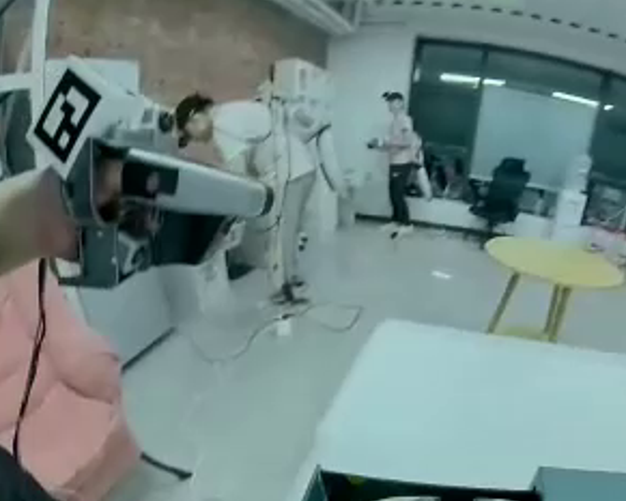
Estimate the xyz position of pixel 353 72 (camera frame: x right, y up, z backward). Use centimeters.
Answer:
(40.4, 247.1, -456.3)

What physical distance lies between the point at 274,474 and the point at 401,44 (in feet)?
16.06

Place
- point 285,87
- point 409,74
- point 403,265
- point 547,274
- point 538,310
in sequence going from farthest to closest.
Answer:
point 409,74, point 285,87, point 403,265, point 538,310, point 547,274

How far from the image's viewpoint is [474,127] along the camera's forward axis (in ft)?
13.60

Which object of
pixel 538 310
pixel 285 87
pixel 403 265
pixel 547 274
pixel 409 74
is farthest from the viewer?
pixel 409 74

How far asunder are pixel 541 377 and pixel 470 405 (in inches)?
5.38

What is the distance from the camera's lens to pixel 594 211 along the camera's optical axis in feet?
11.39

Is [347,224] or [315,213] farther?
[347,224]

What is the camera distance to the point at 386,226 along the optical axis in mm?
4306

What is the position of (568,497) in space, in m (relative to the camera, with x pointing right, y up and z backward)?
(0.161, -0.165, -0.128)

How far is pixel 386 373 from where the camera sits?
0.41 m

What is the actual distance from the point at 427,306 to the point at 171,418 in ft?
5.83

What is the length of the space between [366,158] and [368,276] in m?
2.32

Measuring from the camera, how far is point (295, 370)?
5.697 ft

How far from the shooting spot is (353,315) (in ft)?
7.40

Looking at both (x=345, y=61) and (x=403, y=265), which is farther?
(x=345, y=61)

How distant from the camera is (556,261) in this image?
3.496ft

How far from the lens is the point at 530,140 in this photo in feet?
12.41

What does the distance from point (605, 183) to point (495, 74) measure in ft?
7.01

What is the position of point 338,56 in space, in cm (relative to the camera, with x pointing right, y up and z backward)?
(18.3, 269.7, -460.8)

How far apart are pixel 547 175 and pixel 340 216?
289.4 cm

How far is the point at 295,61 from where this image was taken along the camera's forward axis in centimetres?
358.6

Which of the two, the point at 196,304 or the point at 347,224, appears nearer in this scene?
the point at 196,304
